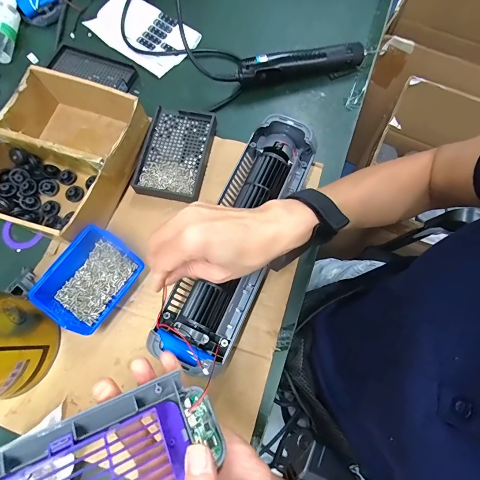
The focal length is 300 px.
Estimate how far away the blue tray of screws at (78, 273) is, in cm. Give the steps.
Edges: (122, 240), (54, 321)
True size parallel to the image plane: about 13.0 cm
Size in the image = sqrt((122 - 54)^2 + (321 - 240)^2) = 106 px
Depth = focal length * true size / size in the image = 300 * 13.0 / 106 = 36.8 cm
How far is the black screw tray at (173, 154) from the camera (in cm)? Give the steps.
Edges: (186, 110), (162, 198)
True size parallel to the image plane: about 13.1 cm
Size in the image = sqrt((186 - 162)^2 + (198 - 110)^2) = 91 px
Depth = focal length * true size / size in the image = 300 * 13.1 / 91 = 43.2 cm
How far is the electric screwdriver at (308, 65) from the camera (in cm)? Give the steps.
Edges: (237, 73), (364, 56)
True size parallel to the image plane: about 20.3 cm
Size in the image = sqrt((364 - 237)^2 + (73 - 56)^2) = 128 px
Depth = focal length * true size / size in the image = 300 * 20.3 / 128 = 47.6 cm
